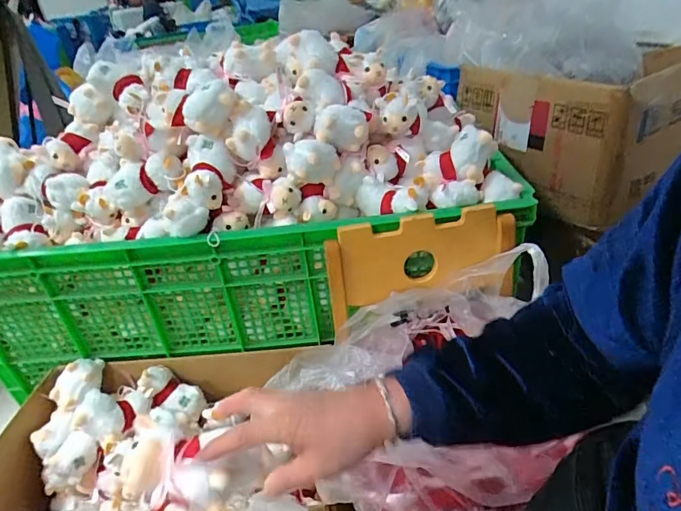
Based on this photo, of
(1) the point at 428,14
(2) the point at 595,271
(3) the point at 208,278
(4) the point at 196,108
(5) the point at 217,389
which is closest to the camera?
(2) the point at 595,271

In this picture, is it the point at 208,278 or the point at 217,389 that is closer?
the point at 208,278

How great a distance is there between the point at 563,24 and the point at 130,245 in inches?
44.68

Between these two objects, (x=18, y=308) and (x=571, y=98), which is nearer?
(x=18, y=308)

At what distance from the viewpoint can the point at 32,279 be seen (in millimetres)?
754

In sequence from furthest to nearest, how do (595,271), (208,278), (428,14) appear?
(428,14) → (208,278) → (595,271)

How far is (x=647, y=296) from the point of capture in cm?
28.7

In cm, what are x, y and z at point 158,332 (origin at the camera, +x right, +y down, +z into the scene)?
(-32.6, 13.8, 82.7)

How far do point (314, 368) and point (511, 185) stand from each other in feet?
1.367

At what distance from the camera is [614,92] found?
2.784ft

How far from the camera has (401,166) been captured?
2.458 ft

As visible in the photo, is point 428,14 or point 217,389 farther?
point 428,14

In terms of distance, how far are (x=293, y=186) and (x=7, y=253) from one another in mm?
446

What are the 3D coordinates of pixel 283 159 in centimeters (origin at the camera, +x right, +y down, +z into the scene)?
(-9.2, -15.5, 74.4)

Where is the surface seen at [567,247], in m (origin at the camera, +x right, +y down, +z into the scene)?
(0.511, -0.018, 1.037)

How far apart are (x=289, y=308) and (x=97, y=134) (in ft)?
1.489

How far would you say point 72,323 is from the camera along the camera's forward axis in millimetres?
808

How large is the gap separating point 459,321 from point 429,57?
113.0cm

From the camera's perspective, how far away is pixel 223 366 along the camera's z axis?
0.837m

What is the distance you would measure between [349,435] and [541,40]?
1077 millimetres

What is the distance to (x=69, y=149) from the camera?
78.7 centimetres

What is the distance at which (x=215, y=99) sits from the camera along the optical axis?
27.11 inches

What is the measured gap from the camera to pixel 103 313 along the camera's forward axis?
800 millimetres
